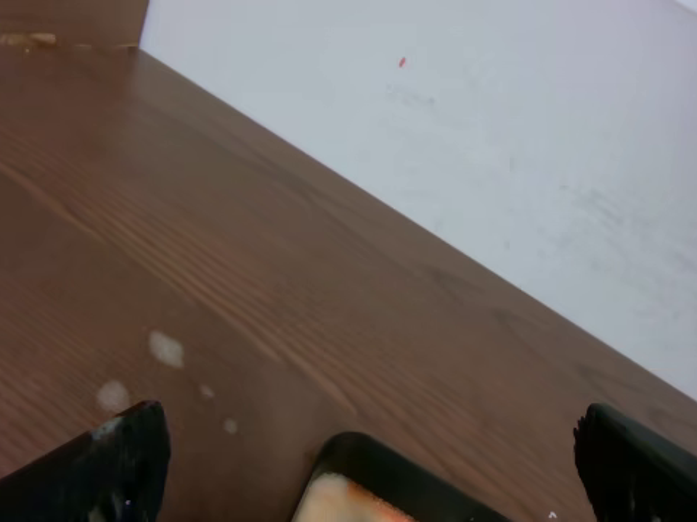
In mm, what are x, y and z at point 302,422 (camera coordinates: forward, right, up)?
(297, -28, -102)

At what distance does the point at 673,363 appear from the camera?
1.841 ft

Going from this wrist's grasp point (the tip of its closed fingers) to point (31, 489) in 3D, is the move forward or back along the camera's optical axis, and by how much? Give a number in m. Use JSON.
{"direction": "back", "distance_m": 0.033}

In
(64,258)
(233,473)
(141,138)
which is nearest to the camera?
(233,473)

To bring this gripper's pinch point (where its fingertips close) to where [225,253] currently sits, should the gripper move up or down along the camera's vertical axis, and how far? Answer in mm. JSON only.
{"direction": "up", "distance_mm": 40}

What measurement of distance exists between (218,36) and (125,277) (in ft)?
1.338

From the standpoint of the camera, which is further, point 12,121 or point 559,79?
point 559,79

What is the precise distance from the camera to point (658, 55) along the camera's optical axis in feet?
1.497

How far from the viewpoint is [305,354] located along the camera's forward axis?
1.126ft

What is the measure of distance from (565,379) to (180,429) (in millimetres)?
381

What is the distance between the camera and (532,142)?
0.525 meters

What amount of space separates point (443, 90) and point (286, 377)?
38.3 centimetres

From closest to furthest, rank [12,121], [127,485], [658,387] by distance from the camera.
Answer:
[127,485], [12,121], [658,387]

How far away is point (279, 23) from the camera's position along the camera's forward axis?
1.881 ft

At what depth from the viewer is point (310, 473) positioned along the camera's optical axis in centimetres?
26.7

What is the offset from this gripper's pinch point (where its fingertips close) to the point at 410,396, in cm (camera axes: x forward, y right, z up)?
(26.1, 4.3, -6.9)

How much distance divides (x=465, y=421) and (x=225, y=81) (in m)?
0.512

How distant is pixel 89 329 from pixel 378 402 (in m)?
0.192

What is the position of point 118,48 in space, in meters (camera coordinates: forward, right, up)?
(0.618, -0.295, 0.273)

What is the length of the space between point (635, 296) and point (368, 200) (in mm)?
346

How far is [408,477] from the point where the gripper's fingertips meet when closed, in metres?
0.191

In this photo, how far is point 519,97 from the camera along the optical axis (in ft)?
1.685

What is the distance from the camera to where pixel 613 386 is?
0.507m

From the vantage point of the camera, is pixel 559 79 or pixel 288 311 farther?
pixel 559 79

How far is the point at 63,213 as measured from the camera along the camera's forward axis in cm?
34.7

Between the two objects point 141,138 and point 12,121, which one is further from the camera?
point 141,138

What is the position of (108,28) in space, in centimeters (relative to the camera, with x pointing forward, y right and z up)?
(59.2, -29.5, 28.7)
